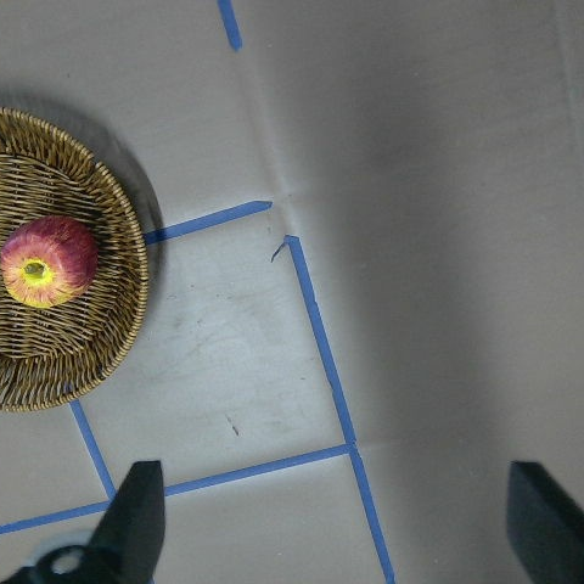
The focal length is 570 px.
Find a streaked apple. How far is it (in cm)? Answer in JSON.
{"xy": [50, 252], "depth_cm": 41.0}
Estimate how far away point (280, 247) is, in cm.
47.5
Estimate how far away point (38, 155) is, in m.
0.454
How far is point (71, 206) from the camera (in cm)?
46.7
